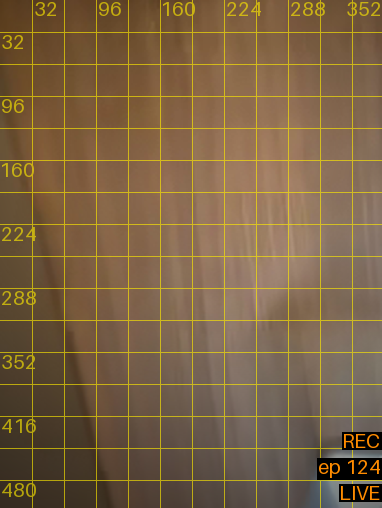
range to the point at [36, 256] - 47.6 cm
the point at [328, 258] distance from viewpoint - 43.0 cm
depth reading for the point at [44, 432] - 47.0 cm
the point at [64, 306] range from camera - 50.0 cm
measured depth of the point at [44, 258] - 48.6 cm
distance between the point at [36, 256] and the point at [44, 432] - 11.6 cm
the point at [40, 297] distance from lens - 47.9 cm
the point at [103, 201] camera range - 45.7 cm
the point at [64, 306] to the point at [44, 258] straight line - 3.8 cm
